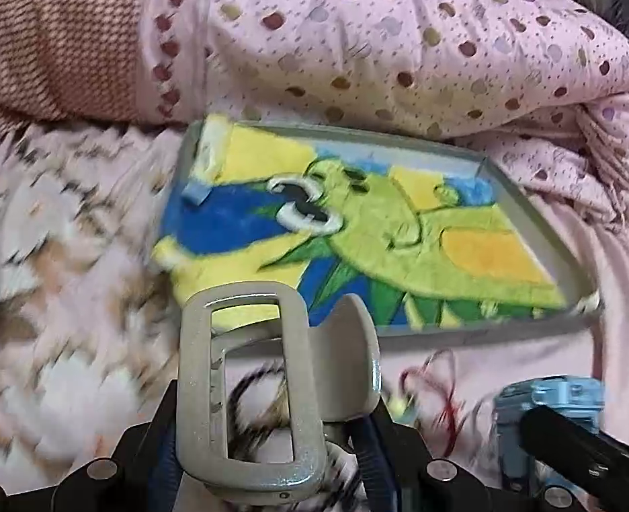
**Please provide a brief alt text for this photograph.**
Gripper with pale object near illustrated tray

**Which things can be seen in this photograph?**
Visible are a pale clip-like object, black gripper fingers, a tray with a colourful cartoon picture, tangled cords, a blue object and patterned fabrics.

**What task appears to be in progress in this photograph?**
A gripper appears to be holding a pale, clip-like object above a patterned fabric surface.

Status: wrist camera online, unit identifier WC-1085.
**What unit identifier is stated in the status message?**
WC-1085

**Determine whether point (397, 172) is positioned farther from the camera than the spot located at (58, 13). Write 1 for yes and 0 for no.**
1

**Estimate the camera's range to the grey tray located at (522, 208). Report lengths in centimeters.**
About 41.2 cm

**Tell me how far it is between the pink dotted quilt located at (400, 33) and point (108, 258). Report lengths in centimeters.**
About 31.9 cm

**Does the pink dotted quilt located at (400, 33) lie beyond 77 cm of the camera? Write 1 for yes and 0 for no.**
0

